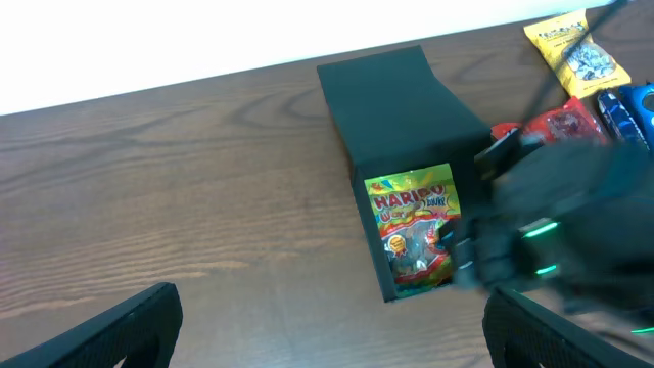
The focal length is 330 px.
Identify the one closer to the camera: the spot at (470,250) or the spot at (17,293).
Answer:
The spot at (470,250) is nearer the lens.
How far does the spot at (551,338) lie from the point of view of this shot?
Answer:
About 6.7 cm.
Distance of the spot at (268,342) from the lens?
Answer:
Around 44.1 cm.
Distance, the spot at (470,250) to the spot at (140,328)?
Answer:
They're about 26.1 cm apart.
Is the spot at (41,307) more in the foreground than the spot at (477,245)? (yes/no)
Answer:
No.
